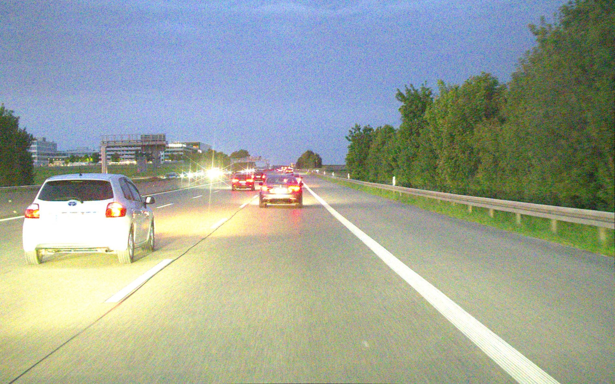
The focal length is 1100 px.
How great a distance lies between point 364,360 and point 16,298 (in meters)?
5.91

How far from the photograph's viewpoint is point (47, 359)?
8968mm

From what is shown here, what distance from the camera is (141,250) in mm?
18464

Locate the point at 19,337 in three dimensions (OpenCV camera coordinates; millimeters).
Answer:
(-2708, 1400, 10380)

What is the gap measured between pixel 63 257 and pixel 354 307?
559 cm

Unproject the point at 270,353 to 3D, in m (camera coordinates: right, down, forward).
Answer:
(-0.30, 1.41, 9.43)

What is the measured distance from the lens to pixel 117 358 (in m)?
9.07

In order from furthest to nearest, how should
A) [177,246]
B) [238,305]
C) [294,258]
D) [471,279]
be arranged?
[177,246], [294,258], [471,279], [238,305]

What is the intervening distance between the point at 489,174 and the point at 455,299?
36.0 meters

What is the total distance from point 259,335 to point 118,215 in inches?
260

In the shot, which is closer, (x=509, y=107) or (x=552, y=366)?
(x=552, y=366)

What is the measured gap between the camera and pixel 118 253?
1635cm

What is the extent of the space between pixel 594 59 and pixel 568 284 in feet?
66.2

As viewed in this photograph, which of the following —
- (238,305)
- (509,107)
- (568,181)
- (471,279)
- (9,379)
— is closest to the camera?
(9,379)

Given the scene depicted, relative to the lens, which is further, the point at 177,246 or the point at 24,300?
the point at 177,246

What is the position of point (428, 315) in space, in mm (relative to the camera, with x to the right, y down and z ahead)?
(1326, 1371, 11848)

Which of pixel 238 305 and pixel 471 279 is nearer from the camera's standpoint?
pixel 238 305

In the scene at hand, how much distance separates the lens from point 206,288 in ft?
47.7

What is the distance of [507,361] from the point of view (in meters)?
8.99

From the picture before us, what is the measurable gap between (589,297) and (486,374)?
5.65 m

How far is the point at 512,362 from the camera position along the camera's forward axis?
888 cm

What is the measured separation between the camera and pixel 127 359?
353 inches

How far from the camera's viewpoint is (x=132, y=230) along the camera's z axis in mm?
17193
